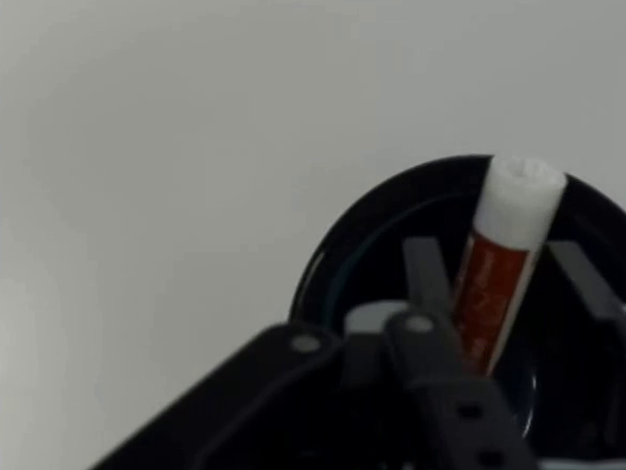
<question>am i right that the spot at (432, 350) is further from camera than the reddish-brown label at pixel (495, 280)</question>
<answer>No.</answer>
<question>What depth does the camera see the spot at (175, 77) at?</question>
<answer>293 millimeters, roughly.</answer>
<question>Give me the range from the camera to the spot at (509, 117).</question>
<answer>305 millimeters, roughly.</answer>
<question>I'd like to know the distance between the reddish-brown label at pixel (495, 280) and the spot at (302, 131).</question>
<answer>My estimate is 120 millimeters.</answer>
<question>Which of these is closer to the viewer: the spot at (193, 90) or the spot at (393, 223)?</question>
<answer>The spot at (393, 223) is nearer.</answer>
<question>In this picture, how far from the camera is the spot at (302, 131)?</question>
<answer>It's roughly 293 millimeters from the lens.</answer>
